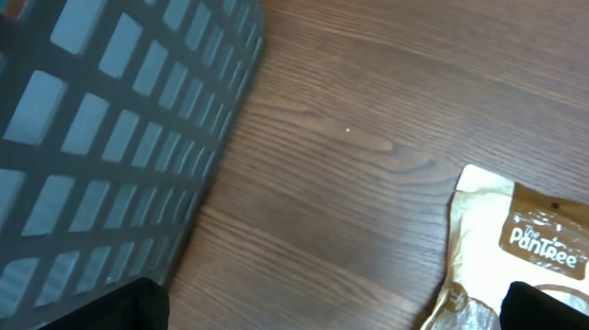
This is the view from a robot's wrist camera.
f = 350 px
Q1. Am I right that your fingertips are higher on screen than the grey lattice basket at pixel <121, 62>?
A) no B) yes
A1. A

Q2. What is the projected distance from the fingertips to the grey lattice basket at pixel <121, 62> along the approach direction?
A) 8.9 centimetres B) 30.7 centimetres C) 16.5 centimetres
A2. A

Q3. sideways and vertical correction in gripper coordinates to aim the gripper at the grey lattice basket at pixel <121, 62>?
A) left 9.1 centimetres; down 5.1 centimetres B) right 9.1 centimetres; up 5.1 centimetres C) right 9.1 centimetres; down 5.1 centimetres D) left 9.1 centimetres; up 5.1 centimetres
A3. D

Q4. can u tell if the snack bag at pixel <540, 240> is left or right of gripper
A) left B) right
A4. B

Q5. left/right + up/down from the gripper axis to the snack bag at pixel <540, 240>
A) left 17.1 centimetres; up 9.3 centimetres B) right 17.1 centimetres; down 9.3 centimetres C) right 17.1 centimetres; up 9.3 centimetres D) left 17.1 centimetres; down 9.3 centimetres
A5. B

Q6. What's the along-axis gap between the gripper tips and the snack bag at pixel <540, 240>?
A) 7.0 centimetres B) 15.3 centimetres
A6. B

